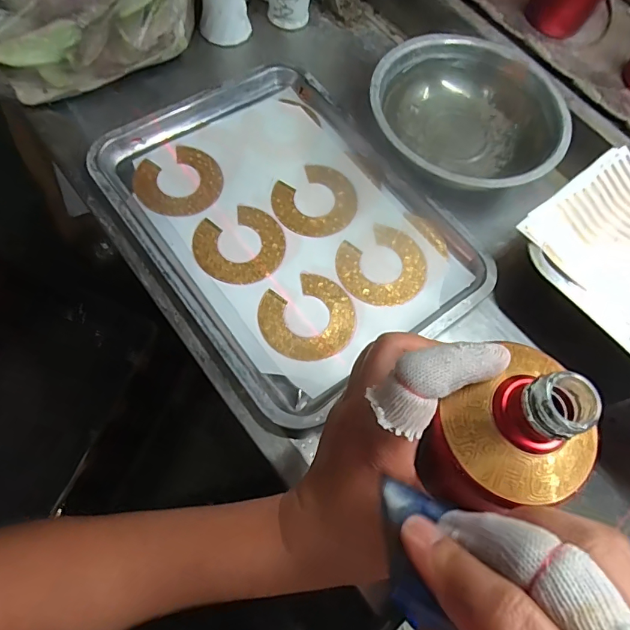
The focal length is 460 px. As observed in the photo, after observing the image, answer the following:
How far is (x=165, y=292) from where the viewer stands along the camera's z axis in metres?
0.392

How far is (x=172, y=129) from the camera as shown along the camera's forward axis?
18.83 inches

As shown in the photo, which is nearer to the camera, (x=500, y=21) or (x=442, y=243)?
(x=442, y=243)

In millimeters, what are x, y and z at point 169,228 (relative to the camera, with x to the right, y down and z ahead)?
(-135, -80, 425)

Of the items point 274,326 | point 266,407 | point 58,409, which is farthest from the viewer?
point 58,409

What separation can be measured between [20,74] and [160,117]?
0.130 metres

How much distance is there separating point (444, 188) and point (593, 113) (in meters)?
0.195

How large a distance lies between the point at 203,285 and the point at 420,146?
0.275m

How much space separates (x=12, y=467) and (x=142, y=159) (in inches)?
22.49

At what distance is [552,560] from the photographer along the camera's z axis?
5.31 inches

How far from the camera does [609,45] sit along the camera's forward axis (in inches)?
22.72

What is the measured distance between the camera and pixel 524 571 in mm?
136

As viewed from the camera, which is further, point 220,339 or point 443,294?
point 443,294

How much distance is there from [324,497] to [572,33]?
64.4 centimetres

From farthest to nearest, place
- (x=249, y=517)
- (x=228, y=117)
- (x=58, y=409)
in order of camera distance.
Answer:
(x=58, y=409) > (x=228, y=117) > (x=249, y=517)

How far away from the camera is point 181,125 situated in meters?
0.482

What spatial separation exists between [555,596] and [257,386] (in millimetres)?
262

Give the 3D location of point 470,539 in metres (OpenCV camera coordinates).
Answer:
(0.053, 0.076, 0.156)

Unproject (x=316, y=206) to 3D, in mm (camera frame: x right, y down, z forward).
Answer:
(1, -108, 456)

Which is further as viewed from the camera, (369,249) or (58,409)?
(58,409)

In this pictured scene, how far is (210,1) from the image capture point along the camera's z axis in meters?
0.510

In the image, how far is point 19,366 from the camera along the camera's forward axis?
2.367 ft

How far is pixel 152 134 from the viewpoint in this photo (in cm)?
47.2
